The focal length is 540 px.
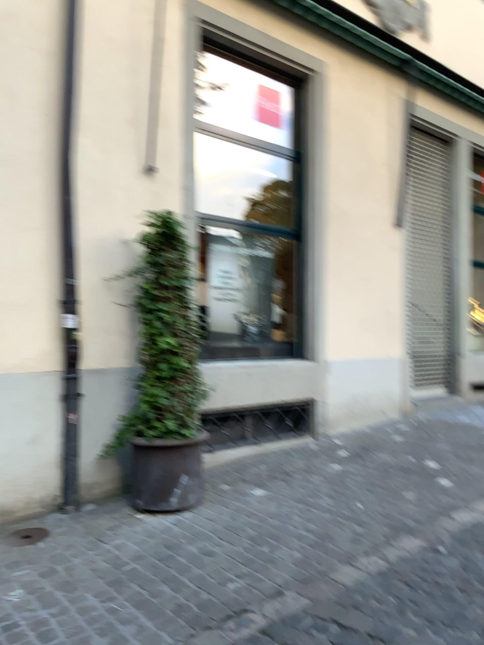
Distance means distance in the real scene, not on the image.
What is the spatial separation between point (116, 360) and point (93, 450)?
70 cm

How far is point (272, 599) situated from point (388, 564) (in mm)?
685

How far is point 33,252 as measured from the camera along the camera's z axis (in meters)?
3.81

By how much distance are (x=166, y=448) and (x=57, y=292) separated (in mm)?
1388

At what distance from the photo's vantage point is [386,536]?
315 cm

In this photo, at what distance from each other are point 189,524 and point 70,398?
4.27 ft

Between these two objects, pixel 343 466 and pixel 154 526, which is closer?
pixel 154 526

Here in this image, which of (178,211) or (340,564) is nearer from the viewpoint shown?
(340,564)

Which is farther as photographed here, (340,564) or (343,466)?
(343,466)

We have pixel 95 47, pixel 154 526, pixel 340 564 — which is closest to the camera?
pixel 340 564

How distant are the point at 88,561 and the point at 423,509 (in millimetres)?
2124

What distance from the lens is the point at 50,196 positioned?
3904mm

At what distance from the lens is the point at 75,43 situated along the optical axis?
13.4 feet

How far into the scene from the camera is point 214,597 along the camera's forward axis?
2596 millimetres

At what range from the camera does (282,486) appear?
400cm

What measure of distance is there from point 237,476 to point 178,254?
1806 millimetres

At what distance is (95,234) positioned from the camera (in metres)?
4.15

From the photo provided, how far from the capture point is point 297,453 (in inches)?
188

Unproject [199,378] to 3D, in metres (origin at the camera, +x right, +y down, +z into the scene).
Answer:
(-0.37, 0.56, 4.80)

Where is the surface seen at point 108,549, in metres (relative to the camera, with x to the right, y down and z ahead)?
(-0.77, 1.37, 3.13)

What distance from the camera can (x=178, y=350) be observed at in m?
4.05

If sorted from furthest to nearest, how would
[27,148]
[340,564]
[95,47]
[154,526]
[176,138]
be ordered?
1. [176,138]
2. [95,47]
3. [27,148]
4. [154,526]
5. [340,564]

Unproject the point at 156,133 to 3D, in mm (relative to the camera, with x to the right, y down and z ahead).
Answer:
(-719, -1546, 4551)
